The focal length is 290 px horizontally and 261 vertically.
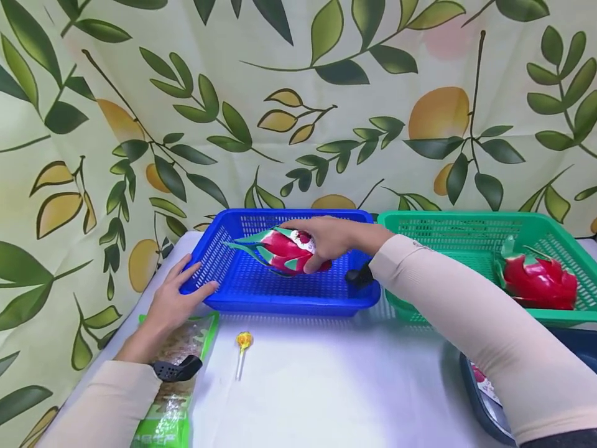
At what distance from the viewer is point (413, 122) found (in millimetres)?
504

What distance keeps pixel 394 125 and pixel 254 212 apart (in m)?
0.37

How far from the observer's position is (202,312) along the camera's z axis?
544 mm

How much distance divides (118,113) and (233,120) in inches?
8.37

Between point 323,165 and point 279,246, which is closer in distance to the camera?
point 279,246

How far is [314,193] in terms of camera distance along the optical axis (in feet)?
2.11

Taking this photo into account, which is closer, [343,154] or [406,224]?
[343,154]

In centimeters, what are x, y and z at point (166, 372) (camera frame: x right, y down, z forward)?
(-18.0, 22.5, 40.4)

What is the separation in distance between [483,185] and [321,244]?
39.5 centimetres

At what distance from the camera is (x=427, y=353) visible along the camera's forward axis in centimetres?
46.8

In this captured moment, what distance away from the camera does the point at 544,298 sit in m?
0.44

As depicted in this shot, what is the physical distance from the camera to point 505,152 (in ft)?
1.71

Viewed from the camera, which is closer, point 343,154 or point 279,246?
point 279,246

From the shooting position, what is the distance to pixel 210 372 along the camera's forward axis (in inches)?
19.01

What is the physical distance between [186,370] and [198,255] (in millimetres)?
224

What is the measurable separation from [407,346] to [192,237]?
1.854 ft

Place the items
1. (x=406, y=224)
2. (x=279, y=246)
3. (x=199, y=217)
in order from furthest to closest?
1. (x=199, y=217)
2. (x=406, y=224)
3. (x=279, y=246)

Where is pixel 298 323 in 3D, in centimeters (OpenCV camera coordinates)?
(0.1, 20.8, 54.0)

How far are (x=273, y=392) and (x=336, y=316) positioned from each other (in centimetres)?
17.4

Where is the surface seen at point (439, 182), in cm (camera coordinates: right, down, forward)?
(28.7, -9.3, 56.9)

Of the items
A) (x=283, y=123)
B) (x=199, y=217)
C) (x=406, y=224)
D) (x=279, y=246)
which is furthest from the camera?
(x=199, y=217)

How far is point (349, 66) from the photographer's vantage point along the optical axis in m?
0.45

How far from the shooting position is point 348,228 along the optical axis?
0.41 metres
